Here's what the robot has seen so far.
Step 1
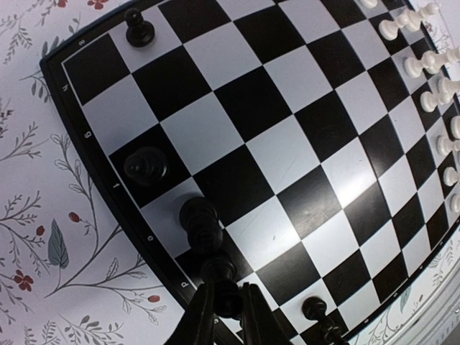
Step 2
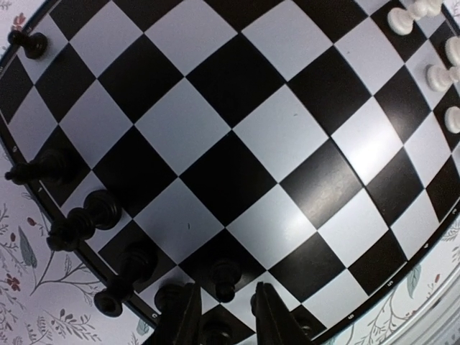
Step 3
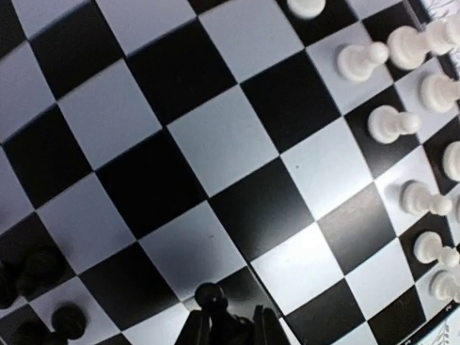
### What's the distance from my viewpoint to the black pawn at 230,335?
80 mm

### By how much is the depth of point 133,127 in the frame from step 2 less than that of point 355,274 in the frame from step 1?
33 mm

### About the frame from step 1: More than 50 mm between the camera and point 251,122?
Yes

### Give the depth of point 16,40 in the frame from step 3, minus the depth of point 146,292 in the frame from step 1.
-30 mm

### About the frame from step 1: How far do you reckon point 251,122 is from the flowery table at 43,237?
150 mm

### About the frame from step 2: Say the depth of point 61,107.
103 mm

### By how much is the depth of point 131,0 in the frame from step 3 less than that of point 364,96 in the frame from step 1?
22 mm

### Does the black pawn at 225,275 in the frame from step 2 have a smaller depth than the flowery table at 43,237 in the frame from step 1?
Yes

